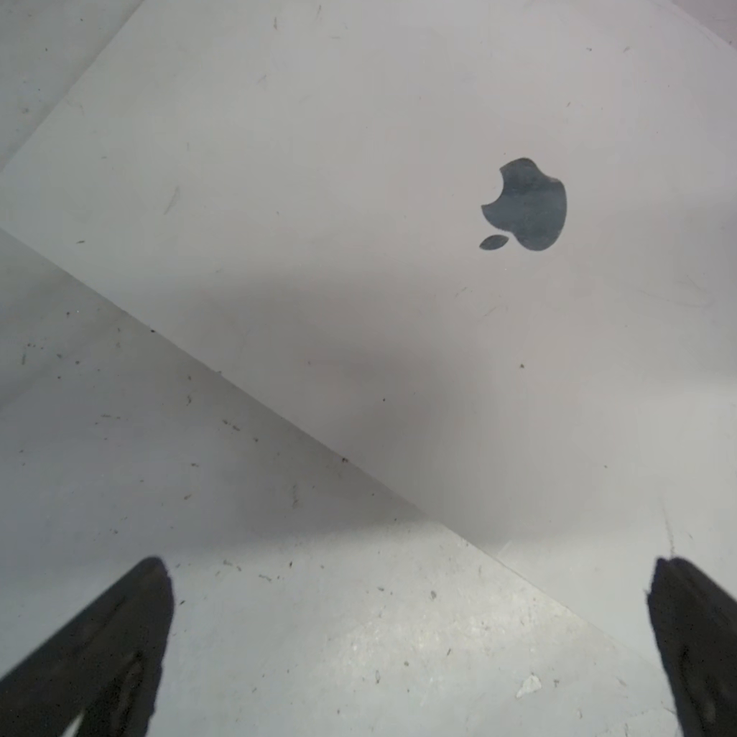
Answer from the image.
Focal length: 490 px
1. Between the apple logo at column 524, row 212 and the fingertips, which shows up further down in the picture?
the fingertips
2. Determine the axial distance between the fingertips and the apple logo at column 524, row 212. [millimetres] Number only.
112
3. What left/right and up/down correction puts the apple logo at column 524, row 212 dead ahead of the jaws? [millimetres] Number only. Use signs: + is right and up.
(38, 38)
